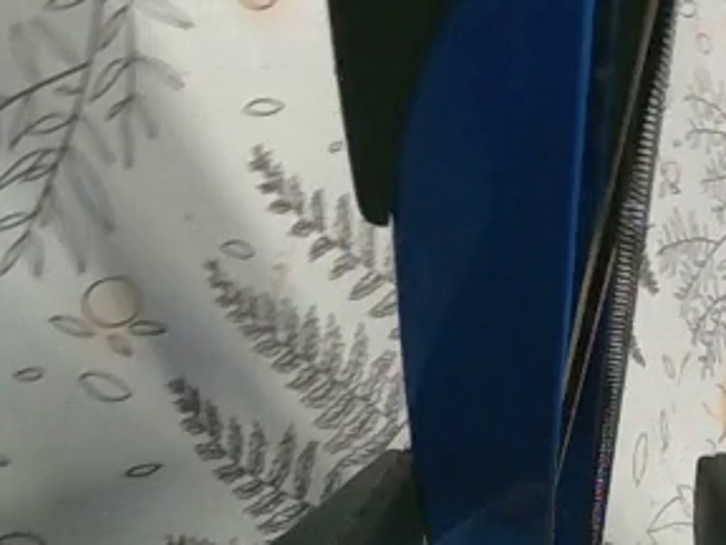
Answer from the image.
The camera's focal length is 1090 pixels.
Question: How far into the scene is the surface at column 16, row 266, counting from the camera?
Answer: ~14.0 centimetres

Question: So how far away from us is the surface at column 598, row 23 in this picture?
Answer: ~8.2 centimetres

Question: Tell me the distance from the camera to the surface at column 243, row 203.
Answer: ~16.5 centimetres

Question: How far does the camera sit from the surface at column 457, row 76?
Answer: ~8.8 centimetres

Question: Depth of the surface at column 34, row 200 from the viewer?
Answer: ~14.2 centimetres

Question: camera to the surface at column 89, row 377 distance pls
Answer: ~14.4 centimetres

